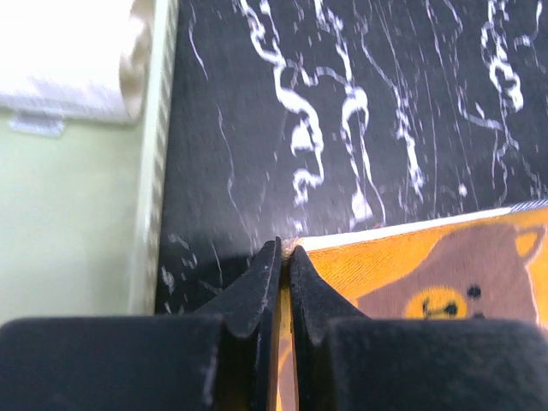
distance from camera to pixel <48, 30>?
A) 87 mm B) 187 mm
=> B
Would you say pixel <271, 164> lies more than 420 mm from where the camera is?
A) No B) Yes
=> A
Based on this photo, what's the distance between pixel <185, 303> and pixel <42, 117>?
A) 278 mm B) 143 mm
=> B
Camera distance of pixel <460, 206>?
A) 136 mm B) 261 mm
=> B
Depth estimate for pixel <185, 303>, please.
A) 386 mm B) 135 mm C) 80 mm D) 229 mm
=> D
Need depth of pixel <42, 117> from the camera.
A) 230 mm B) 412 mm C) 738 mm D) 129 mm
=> A
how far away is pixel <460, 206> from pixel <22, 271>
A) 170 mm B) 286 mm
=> B
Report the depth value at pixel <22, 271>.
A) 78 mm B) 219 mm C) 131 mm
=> B
